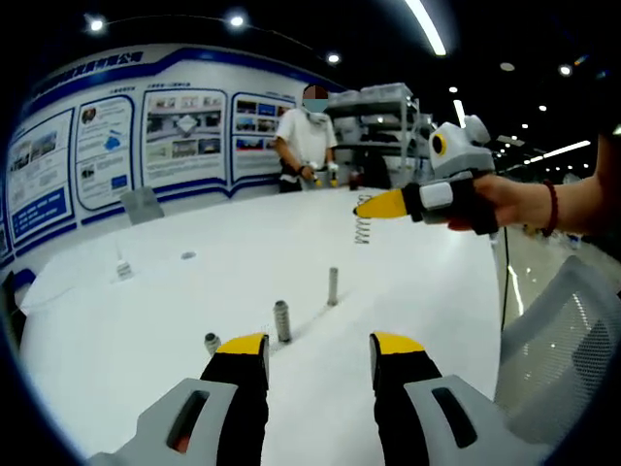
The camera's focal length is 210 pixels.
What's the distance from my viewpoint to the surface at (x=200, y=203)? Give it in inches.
about 77.2 inches
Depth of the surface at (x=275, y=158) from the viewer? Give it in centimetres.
about 250.4 centimetres
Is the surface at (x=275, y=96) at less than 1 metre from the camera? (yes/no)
no
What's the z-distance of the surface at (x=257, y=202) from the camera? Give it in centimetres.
about 105.9 centimetres
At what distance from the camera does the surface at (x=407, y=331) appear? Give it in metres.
about 0.230 metres
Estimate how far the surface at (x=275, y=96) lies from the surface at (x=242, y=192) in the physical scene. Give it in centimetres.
about 134.3 centimetres
